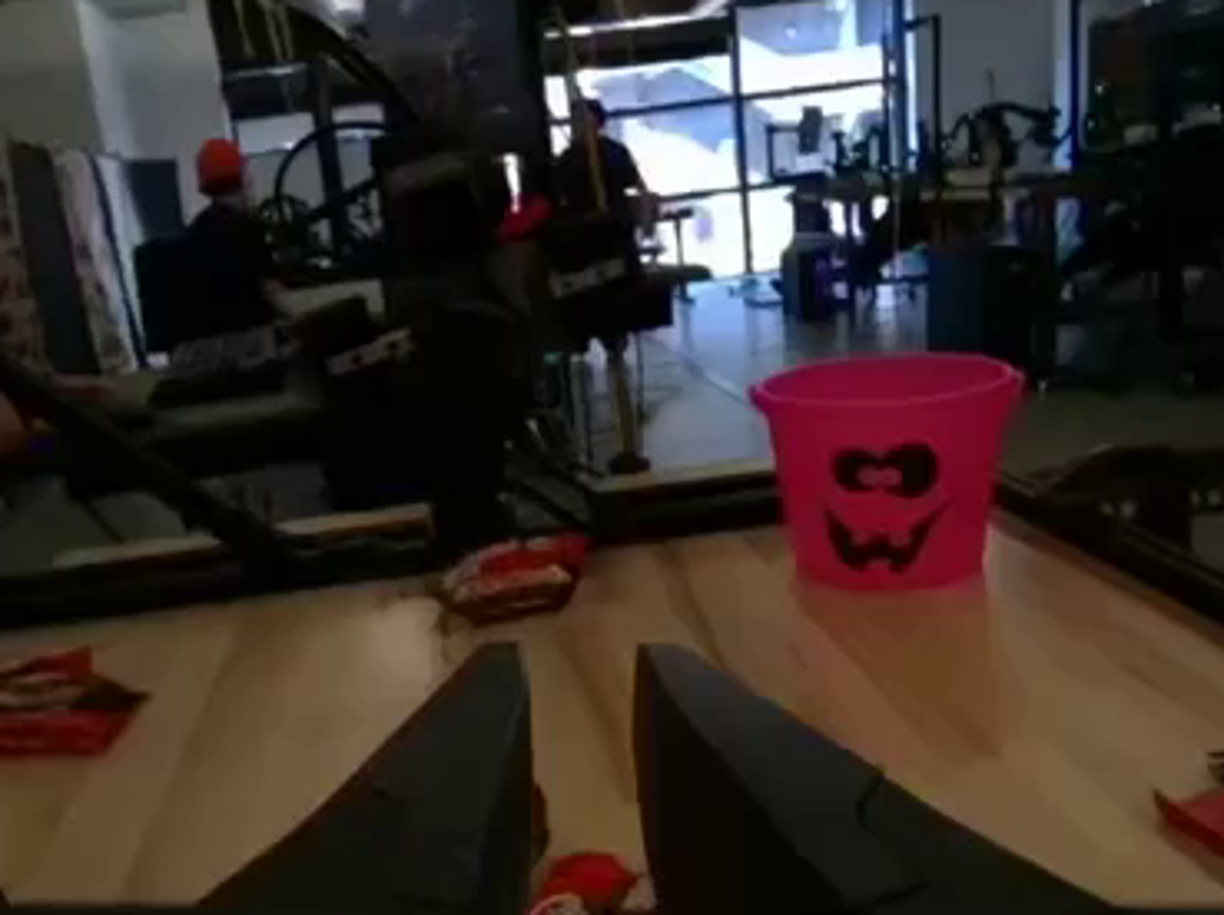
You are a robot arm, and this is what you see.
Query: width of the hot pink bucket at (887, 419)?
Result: To grasp the hot pink bucket at (887, 419), the gripper must open about 12.0 cm.
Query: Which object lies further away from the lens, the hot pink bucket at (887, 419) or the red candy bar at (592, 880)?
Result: In this photo, of the hot pink bucket at (887, 419) and the red candy bar at (592, 880), the more distant one is the hot pink bucket.
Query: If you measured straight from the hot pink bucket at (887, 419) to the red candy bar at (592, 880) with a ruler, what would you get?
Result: The segment joining the hot pink bucket at (887, 419) and the red candy bar at (592, 880) has a length of 33.1 cm.
